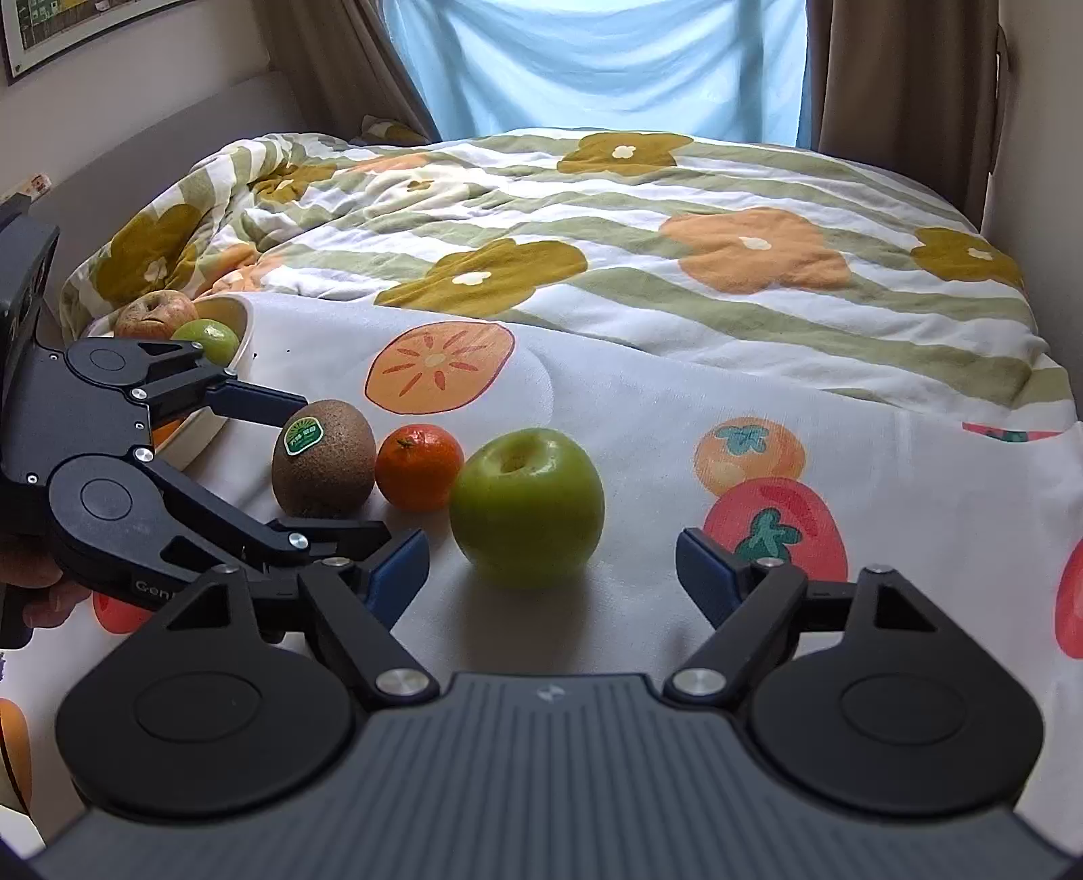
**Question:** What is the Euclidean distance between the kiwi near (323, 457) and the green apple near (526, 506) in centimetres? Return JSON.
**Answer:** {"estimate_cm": 10.2}

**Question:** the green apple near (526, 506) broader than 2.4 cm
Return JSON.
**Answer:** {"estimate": true}

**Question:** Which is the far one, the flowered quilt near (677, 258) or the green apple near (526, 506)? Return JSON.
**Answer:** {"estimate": "flowered quilt"}

